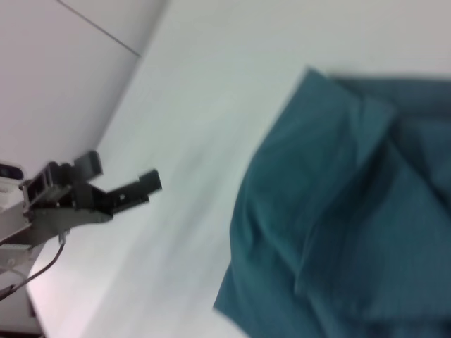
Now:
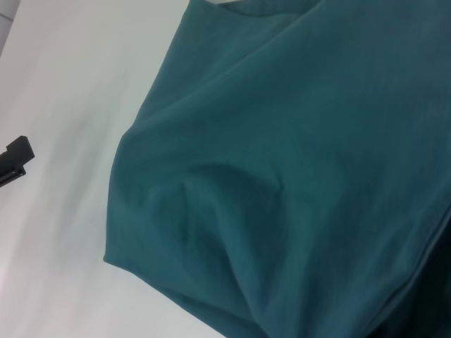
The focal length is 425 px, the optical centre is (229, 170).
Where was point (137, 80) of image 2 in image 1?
[255, 127]
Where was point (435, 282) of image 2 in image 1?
out of view
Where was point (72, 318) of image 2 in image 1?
out of view
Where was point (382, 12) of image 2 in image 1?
out of view
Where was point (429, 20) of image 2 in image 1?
out of view
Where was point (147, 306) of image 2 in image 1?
out of view
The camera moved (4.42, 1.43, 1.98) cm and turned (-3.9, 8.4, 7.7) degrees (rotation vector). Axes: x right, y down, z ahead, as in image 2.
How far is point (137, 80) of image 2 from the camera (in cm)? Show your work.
Same point in image 1: (255, 127)
Lens distortion: small
Corrected for the turn = (255, 127) rotated by (3.9, -8.4, -7.7) degrees = (185, 98)
Shift in x = 185 − 137 = 48 px
Pixels from centre = 185 − 229 = -44 px
Depth = (focal length × move right − pixels from centre × move ahead) ÷ shift = (425 × 4.42 − (-44) × 1.98) ÷ 48 = (1878.5 − (-87.12)) ÷ 48 = 1965.62 ÷ 48 = 41.0 cm
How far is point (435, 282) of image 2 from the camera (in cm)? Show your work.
Same point in image 1: out of view, so can't triangulate
Depth by eye ≈ 22.0 cm
